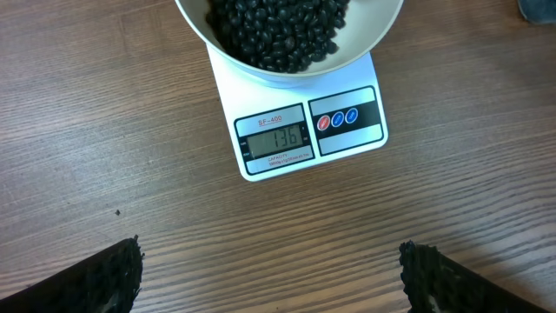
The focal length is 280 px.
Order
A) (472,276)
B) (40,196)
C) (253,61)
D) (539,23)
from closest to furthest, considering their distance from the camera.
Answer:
(472,276) → (253,61) → (40,196) → (539,23)

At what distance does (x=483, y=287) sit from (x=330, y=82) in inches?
9.05

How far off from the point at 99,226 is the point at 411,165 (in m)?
0.324

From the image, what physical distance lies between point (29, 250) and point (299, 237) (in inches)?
10.28

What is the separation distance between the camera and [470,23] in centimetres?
30.9

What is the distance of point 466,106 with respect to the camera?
30.8cm

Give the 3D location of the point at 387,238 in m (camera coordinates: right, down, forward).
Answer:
(0.115, 0.086, 0.298)

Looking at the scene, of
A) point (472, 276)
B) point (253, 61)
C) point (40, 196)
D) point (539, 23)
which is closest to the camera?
point (472, 276)

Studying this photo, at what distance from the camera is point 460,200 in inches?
12.03

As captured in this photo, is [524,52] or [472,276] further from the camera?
[524,52]

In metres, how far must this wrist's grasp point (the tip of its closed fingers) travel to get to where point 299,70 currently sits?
0.183

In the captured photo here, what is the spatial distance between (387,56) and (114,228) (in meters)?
0.331

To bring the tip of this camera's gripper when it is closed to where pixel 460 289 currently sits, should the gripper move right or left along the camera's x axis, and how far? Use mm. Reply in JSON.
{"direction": "right", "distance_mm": 47}

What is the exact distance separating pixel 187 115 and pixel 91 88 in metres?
0.096

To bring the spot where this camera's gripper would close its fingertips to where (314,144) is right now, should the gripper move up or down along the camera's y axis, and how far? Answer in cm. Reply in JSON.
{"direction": "up", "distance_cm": 4.6}

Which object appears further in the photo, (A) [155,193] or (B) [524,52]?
(B) [524,52]

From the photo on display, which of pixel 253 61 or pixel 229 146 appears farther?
pixel 229 146

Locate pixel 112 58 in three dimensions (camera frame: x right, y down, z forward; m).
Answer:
(-0.165, -0.097, 0.276)

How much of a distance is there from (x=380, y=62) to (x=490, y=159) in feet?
0.535

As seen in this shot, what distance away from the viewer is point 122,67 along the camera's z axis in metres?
0.277

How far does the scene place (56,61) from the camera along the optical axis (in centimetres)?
27.2

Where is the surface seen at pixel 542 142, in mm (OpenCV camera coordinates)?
(297, -17, 315)

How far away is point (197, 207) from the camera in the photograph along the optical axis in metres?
0.282

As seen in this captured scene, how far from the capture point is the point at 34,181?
0.881 ft

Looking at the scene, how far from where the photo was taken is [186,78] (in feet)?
0.926

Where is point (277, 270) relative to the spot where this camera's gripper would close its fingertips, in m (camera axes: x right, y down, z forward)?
(-0.001, 0.082, 0.193)

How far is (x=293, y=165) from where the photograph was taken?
27.5 cm
